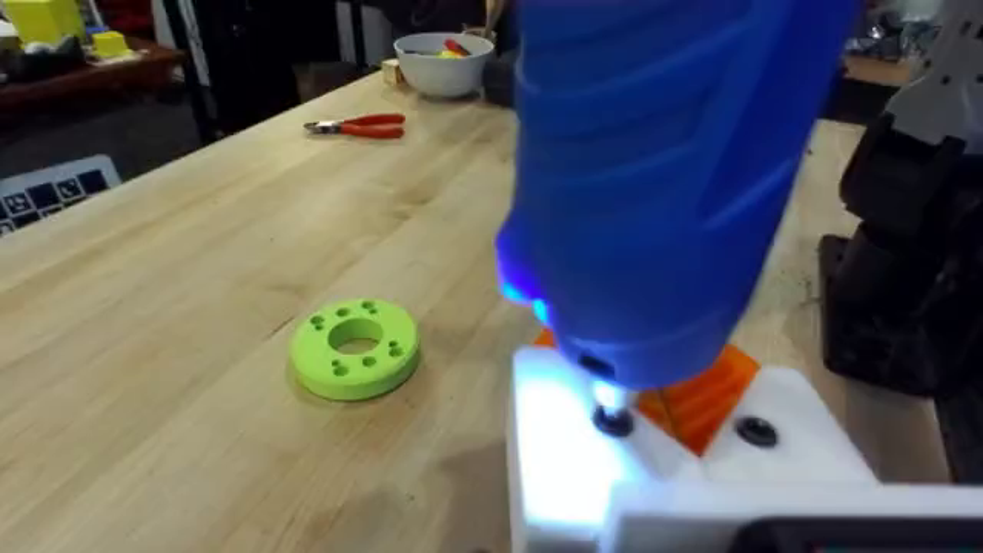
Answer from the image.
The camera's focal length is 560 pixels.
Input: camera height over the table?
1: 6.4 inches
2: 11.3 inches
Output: 2: 11.3 inches
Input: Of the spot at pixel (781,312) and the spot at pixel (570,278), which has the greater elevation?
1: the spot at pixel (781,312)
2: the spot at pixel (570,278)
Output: 2: the spot at pixel (570,278)
